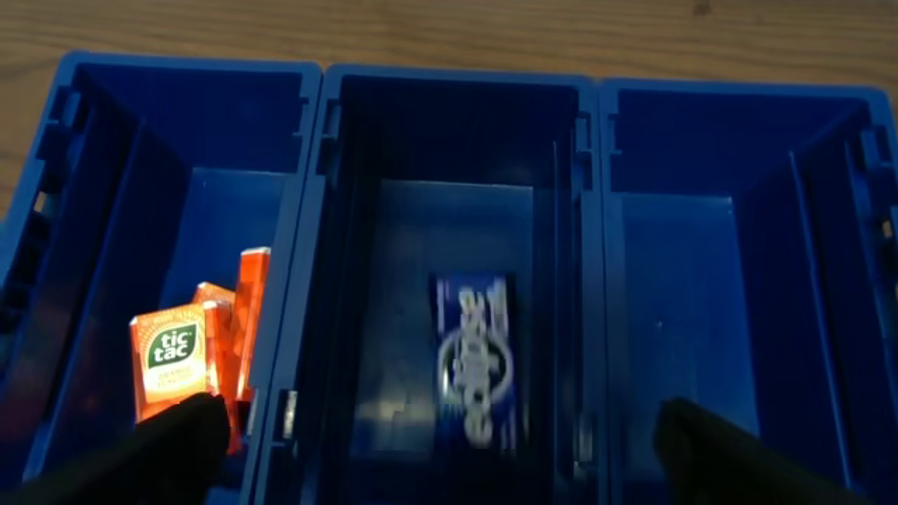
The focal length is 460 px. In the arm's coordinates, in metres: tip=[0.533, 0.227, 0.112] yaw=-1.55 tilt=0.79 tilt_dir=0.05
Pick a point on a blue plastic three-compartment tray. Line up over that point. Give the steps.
Blue plastic three-compartment tray: pixel (597, 253)
Spot straight below the gripper: (454, 396)
Gap right in the picture ≈ 0.046 m
Gap up in the picture ≈ 0.046 m
Picture right, in the arm's axes = (cos(yaw), sin(yaw)) = (cos(-1.55), sin(-1.55)) = (0.021, -1.000)
Picture up, in the arm's axes = (-sin(yaw), cos(yaw)) = (1.000, 0.021)
Move = gap right × picture right + gap up × picture up = 0.046 × (0.021, -1.000) + 0.046 × (1.000, 0.021) = (0.047, -0.045) m
New position = tip + move = (0.533, 0.227) + (0.047, -0.045) = (0.580, 0.182) m
Distance to move = √(0.047² + (-0.045)²) = 0.065 m
Lined up to begin with (within 0.02 m)? 0.065 ≥ 0.02, so no
